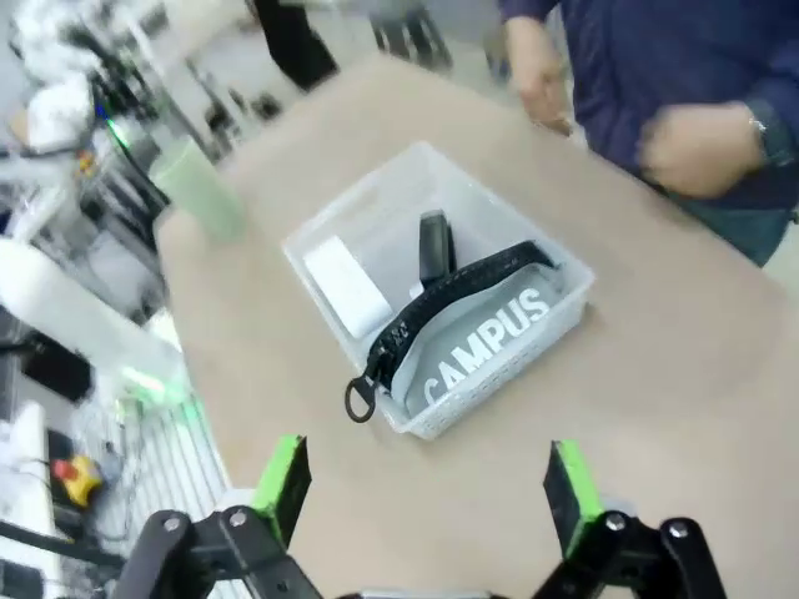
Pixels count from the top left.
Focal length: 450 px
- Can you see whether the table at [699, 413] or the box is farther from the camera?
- The box
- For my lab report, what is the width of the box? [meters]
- 0.047 metres
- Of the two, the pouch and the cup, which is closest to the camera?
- The pouch
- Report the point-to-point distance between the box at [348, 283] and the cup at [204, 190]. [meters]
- 0.352 metres
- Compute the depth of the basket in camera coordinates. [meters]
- 0.378 metres
